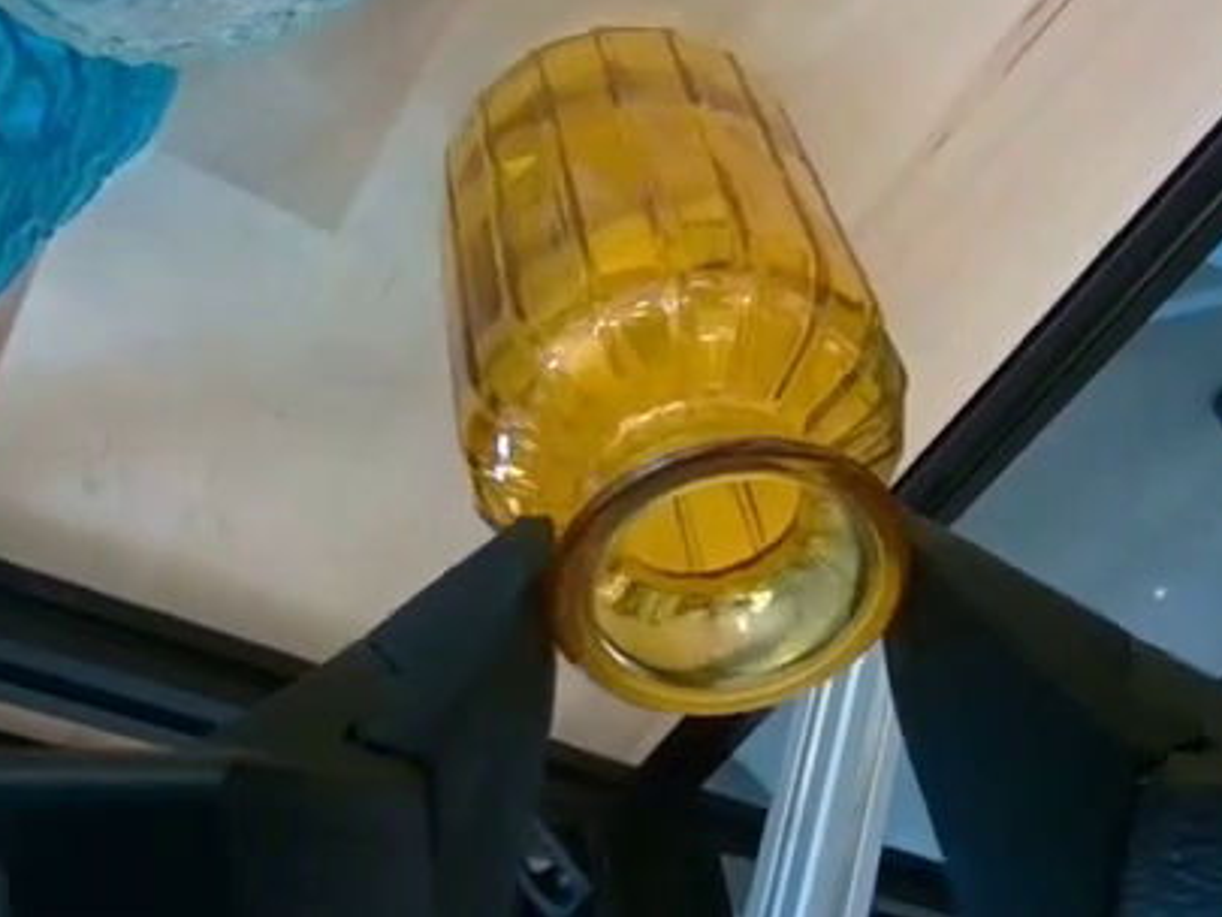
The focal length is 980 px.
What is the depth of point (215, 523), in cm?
21.7
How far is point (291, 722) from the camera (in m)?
0.062
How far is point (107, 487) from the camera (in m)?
0.209
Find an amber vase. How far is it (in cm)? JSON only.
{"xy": [677, 402], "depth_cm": 10.2}
